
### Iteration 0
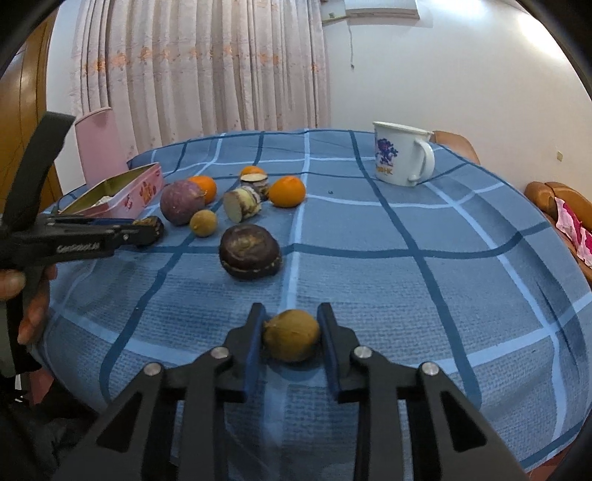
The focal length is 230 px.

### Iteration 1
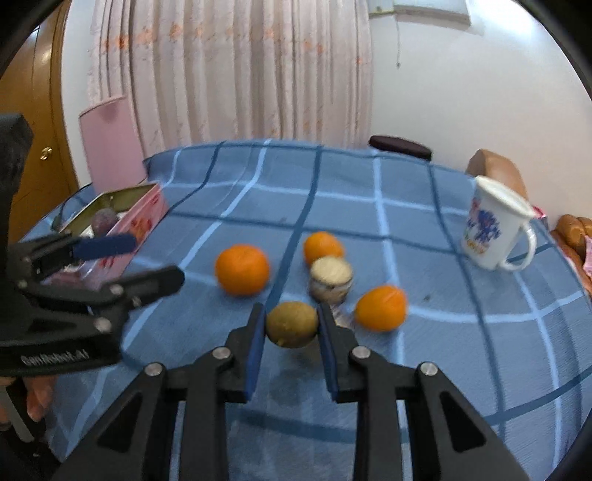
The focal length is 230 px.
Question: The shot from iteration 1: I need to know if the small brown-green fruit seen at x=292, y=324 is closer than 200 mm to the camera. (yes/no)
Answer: yes

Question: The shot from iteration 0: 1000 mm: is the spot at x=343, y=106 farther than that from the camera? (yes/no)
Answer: yes

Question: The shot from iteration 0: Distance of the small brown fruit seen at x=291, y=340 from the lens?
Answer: The depth of the small brown fruit seen at x=291, y=340 is 94 mm.

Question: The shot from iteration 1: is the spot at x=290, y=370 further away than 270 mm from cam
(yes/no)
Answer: no

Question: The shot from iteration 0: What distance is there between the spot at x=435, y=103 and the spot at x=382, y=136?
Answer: The direct distance between the spot at x=435, y=103 and the spot at x=382, y=136 works out to 2355 mm.

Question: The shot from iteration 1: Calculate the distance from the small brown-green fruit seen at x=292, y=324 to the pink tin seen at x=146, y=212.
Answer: Measured in 3D, the distance from the small brown-green fruit seen at x=292, y=324 to the pink tin seen at x=146, y=212 is 263 mm.

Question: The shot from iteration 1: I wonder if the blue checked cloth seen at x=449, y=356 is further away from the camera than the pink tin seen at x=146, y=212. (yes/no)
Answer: no

